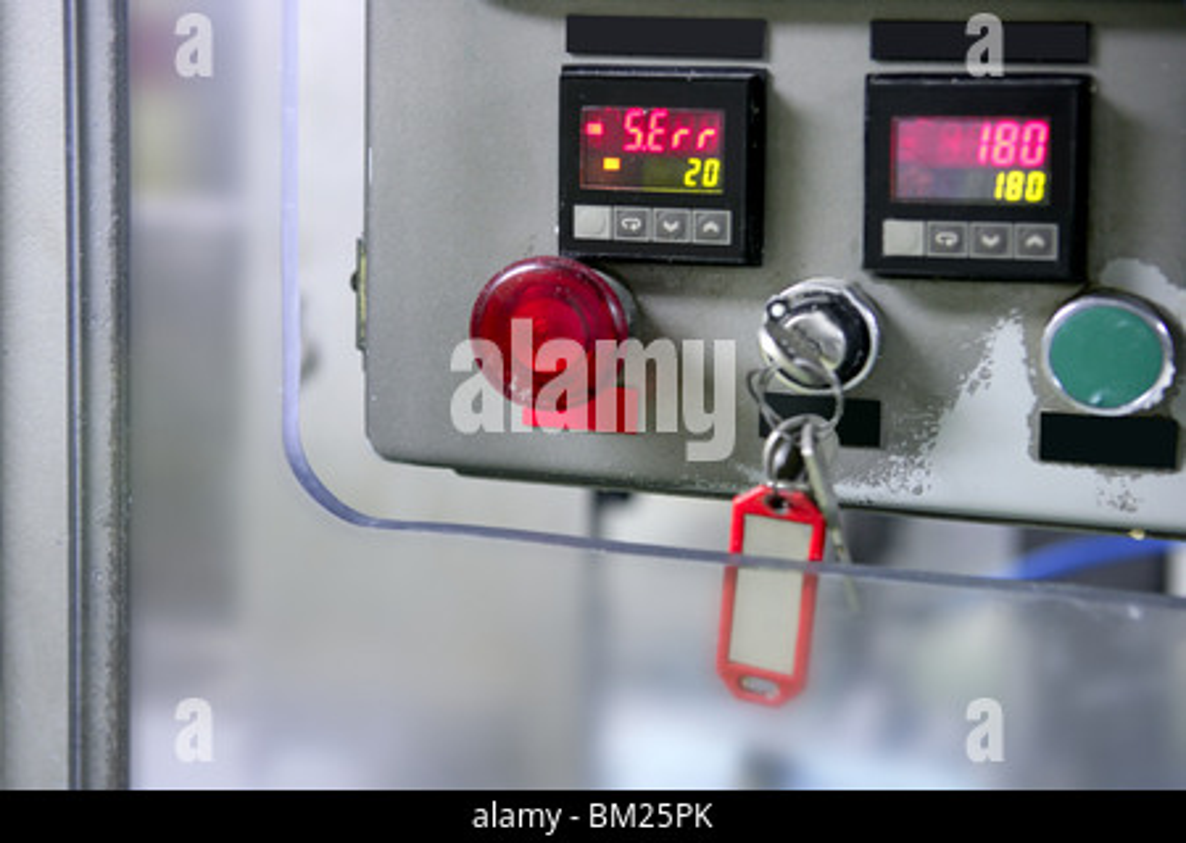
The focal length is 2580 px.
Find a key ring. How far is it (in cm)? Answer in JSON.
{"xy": [807, 364], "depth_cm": 57.5}
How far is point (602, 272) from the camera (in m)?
0.597
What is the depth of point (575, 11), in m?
0.594
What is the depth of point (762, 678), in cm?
55.9
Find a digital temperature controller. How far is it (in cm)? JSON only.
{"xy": [976, 177], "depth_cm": 56.8}
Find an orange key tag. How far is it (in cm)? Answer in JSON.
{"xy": [770, 596], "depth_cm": 55.8}
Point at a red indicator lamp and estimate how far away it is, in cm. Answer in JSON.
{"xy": [546, 320], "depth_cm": 58.8}
